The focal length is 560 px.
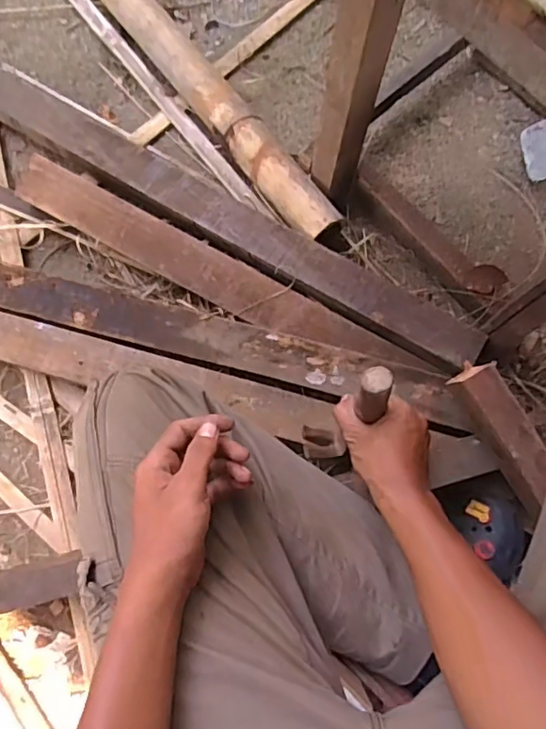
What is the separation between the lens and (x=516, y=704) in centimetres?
33.5

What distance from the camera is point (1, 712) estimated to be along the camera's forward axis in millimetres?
634

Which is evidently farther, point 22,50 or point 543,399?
point 22,50

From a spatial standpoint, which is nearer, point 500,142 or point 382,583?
point 382,583

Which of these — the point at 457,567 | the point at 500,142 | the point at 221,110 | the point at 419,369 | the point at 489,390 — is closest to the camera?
the point at 457,567

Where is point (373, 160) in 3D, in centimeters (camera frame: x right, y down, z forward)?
(15.0, -30.5, 84.0)

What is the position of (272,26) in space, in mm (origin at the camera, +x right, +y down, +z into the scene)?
(-1, -529, 880)

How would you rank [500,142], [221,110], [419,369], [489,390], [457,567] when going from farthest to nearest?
[500,142], [221,110], [419,369], [489,390], [457,567]

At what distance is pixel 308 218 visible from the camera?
29.13 inches

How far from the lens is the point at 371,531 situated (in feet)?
1.90

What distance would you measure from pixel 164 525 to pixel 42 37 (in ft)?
2.79

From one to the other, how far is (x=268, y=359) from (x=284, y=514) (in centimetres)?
21.4

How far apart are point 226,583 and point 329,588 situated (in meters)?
0.14

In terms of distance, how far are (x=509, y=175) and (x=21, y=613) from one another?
89.8cm

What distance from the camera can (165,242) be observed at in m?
0.73

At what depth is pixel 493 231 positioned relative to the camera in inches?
32.61

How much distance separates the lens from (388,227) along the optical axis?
82.2 centimetres

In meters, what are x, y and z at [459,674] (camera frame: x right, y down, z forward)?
(0.125, 0.207, 0.374)

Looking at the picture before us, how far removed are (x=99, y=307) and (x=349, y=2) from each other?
43.5cm

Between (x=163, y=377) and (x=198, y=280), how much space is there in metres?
0.25

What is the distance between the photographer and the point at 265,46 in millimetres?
879

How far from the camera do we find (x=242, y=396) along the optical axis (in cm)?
69.1

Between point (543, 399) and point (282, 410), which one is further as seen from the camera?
point (543, 399)
